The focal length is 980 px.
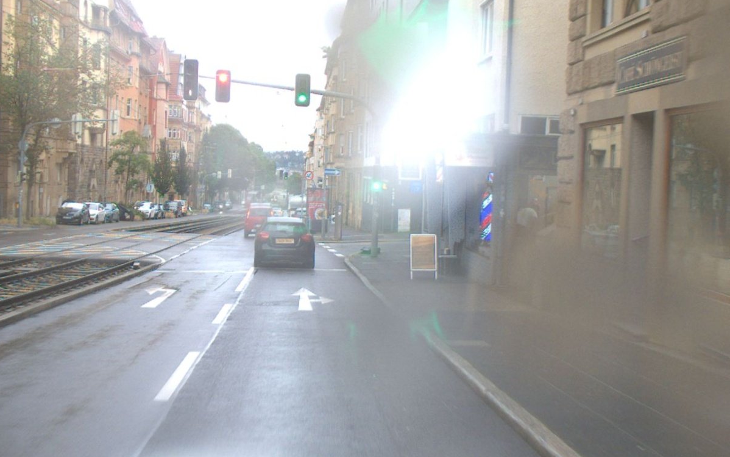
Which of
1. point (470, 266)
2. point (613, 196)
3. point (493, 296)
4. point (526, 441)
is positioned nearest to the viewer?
point (526, 441)

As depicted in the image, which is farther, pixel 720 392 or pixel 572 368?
pixel 572 368

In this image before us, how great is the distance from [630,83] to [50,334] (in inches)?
325

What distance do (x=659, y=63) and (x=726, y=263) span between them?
2851mm

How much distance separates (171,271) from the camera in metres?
27.4

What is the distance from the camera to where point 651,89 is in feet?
41.1

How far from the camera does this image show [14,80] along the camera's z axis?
53255mm

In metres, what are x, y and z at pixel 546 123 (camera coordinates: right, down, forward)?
(4.73, -2.61, 25.90)

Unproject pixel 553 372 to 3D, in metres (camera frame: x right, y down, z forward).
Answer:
(1.81, 1.32, 9.57)

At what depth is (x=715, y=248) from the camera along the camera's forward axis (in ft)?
37.4

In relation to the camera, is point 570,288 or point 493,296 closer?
point 570,288

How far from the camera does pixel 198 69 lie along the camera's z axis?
32654 mm

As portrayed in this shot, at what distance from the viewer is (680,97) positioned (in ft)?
37.8

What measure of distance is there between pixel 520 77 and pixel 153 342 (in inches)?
489

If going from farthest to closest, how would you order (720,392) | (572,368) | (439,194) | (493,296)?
1. (439,194)
2. (493,296)
3. (572,368)
4. (720,392)

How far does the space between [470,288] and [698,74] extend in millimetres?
10454

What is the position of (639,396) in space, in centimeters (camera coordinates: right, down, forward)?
(231, 135, 840)

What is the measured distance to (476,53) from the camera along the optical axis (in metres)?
25.2

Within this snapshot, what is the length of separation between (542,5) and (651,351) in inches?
486

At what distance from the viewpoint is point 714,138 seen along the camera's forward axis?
11964 millimetres

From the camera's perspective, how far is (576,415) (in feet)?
24.9

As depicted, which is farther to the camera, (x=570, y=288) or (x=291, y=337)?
(x=570, y=288)

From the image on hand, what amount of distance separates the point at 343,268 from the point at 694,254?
17.9 metres
